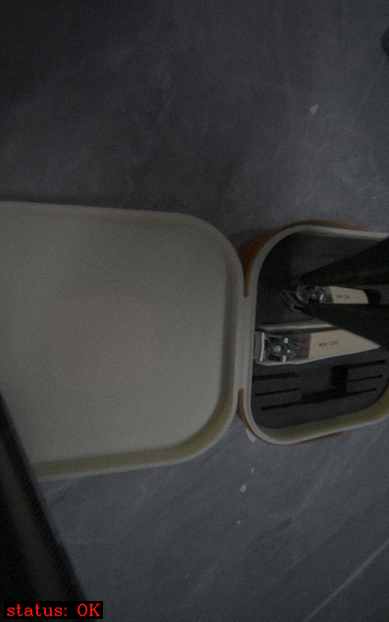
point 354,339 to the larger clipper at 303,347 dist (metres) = 0.034
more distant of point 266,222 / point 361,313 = point 266,222
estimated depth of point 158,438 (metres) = 0.103
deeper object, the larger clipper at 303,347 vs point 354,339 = larger clipper at 303,347
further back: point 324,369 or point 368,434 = point 368,434
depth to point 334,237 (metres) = 0.104
